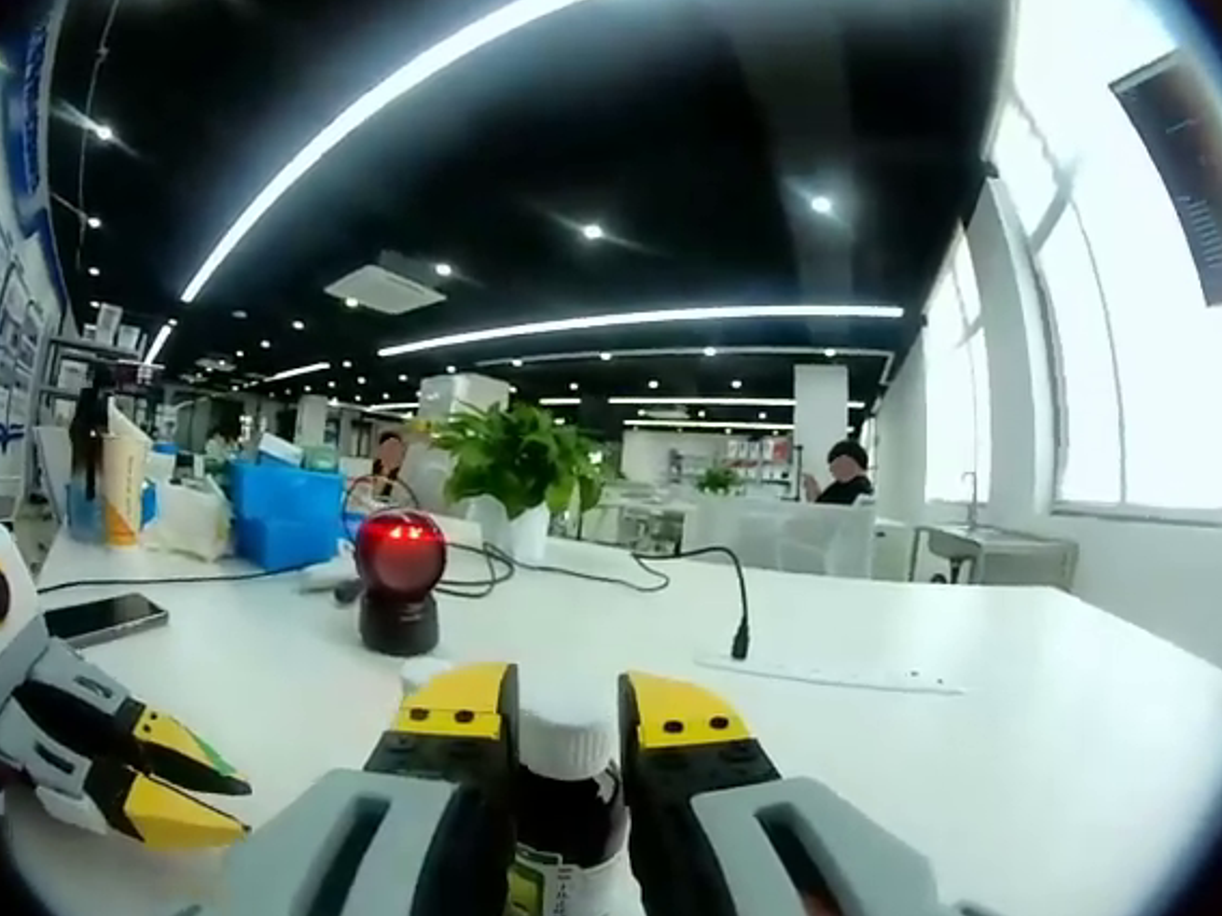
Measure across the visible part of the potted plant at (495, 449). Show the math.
Real size ≈ 28.4 cm
Endpoints: (457, 413), (560, 512)
Size in the image = √((560 − 457)² + (512 − 413)²) = 143 px
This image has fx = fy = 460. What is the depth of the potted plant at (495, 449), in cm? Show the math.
Depth = focal length × real size / size in the image = 460 × 28.4 / 143 = 91.4 cm
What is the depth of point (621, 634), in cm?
50.1
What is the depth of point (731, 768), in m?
0.06
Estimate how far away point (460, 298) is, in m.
4.12
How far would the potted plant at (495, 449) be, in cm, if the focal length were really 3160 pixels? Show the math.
Depth = focal length × real size / size in the image = 3160 × 28.4 / 143 = 627.6 cm
